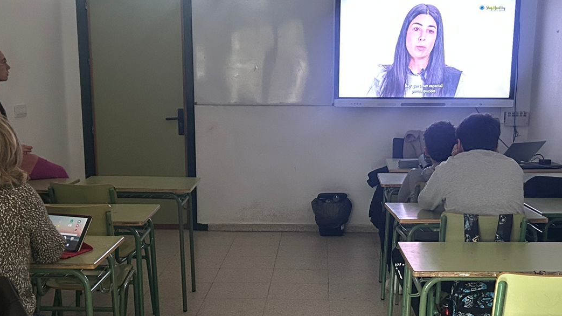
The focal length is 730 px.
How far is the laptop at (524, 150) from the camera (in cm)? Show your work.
Endpoints: (503, 154), (545, 141)
True span ≈ 31.9 cm
Span in pixels = √((545 - 503)² + (154 - 141)²) = 44 px
Distance from the camera = focal length × true span / span in pixels = 730 × 31.9 / 44 = 529.2 cm
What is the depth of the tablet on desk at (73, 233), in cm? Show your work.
Endpoints: (68, 214), (68, 257)
True span ≈ 16.7 cm
Span in pixels = 257 - 214 = 43 px
Distance from the camera = focal length × true span / span in pixels = 730 × 16.7 / 43 = 283.5 cm
